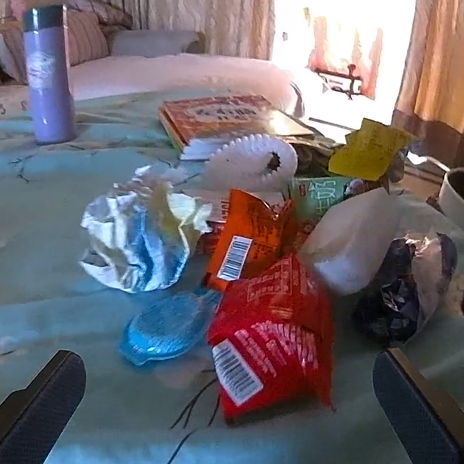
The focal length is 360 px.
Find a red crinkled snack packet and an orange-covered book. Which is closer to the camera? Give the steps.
Red crinkled snack packet: pixel (272, 334), depth ≈ 16.7 cm
Orange-covered book: pixel (226, 118), depth ≈ 43.2 cm
Compare the depths: 16.7 < 43.2
Answer: red crinkled snack packet
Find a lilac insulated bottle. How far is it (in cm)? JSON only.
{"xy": [47, 78], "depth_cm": 37.3}
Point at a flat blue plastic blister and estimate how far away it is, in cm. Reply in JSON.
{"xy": [165, 331], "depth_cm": 18.9}
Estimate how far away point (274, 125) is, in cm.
42.1
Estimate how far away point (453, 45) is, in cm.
137.2
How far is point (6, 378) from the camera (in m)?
0.165
